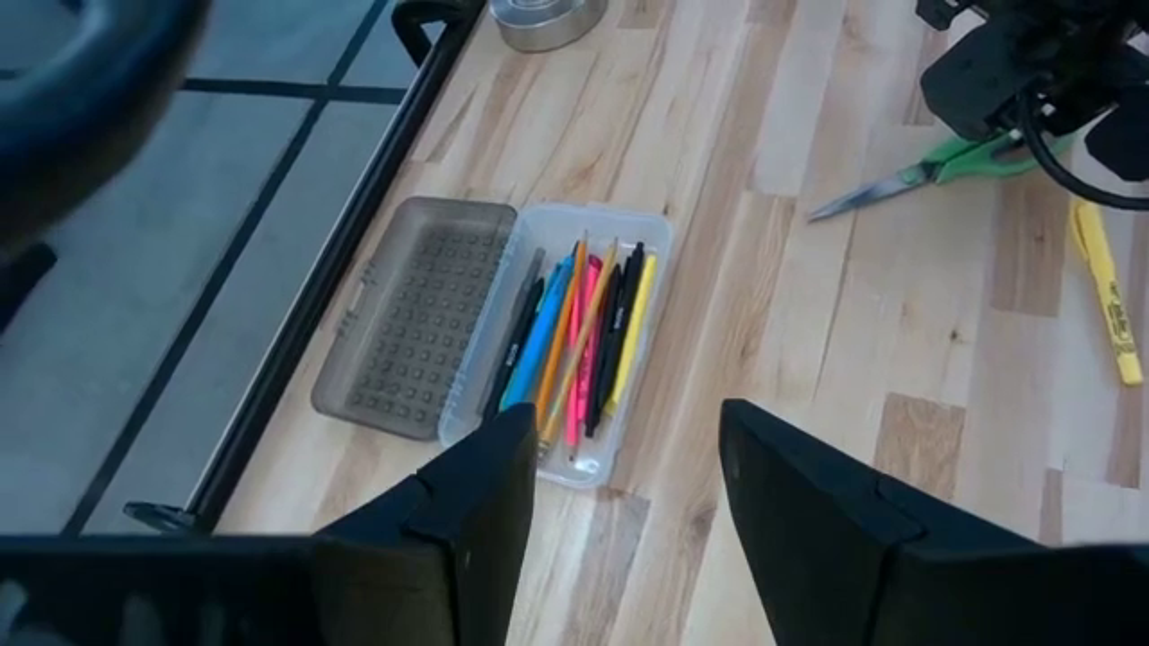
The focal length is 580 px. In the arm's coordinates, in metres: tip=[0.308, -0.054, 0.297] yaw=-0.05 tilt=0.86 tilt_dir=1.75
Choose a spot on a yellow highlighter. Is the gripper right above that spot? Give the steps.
Yellow highlighter: at (1087, 225)
Spot straight below the gripper: (714, 572)
Offset right in the image ≈ 0.268 m
Offset up in the image ≈ 0.207 m
Image right, in the arm's axes = (cos(yaw), sin(yaw)) = (cos(-0.05), sin(-0.05)) = (0.999, -0.050)
Image up, in the arm's axes = (-sin(yaw), cos(yaw)) = (0.050, 0.999)
Move = offset right × image right + offset up × image up = 0.268 × (0.999, -0.050) + 0.207 × (0.050, 0.999) = (0.278, 0.193) m
New position = tip + move = (0.308, -0.054) + (0.278, 0.193) = (0.586, 0.139) m
Distance to move = √(0.278² + 0.193²) = 0.338 m
Lined up (within 0.02 m)? 0.338 ≥ 0.02, so no
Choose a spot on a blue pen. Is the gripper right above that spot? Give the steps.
Blue pen: at (521, 388)
Spot straight below the gripper: (714, 572)
Offset right in the image ≈ -0.133 m
Offset up in the image ≈ 0.134 m
Image right, in the arm's axes = (cos(yaw), sin(yaw)) = (cos(-0.05), sin(-0.05)) = (0.999, -0.050)
Image up, in the arm's axes = (-sin(yaw), cos(yaw)) = (0.050, 0.999)
Move = offset right × image right + offset up × image up = -0.133 × (0.999, -0.050) + 0.134 × (0.050, 0.999) = (-0.126, 0.141) m
New position = tip + move = (0.308, -0.054) + (-0.126, 0.141) = (0.182, 0.087) m
Distance to move = √((-0.126)² + 0.141²) = 0.189 m
Lined up (within 0.02 m)? 0.189 ≥ 0.02, so no
